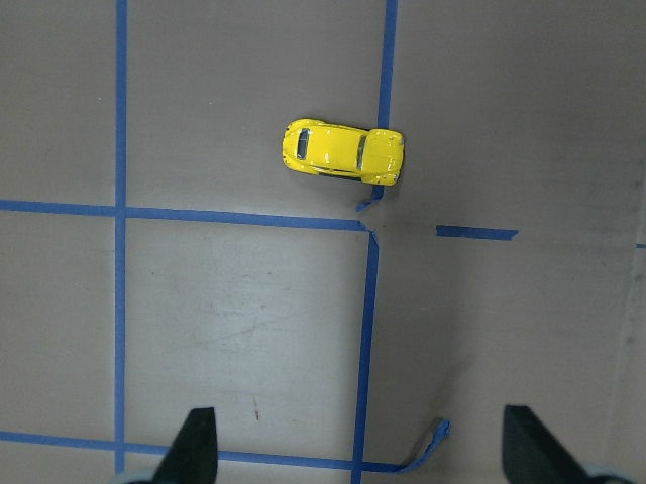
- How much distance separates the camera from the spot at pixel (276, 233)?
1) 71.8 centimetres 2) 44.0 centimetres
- 2) 44.0 centimetres
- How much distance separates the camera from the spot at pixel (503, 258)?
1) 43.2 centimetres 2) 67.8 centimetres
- 1) 43.2 centimetres
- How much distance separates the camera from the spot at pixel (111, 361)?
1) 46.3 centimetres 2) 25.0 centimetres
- 1) 46.3 centimetres
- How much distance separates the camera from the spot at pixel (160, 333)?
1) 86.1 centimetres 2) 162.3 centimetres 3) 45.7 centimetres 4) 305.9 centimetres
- 3) 45.7 centimetres
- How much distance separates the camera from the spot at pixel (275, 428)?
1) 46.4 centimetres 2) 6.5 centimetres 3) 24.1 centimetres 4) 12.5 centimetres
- 1) 46.4 centimetres
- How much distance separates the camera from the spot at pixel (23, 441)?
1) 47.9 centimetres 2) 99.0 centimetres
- 1) 47.9 centimetres
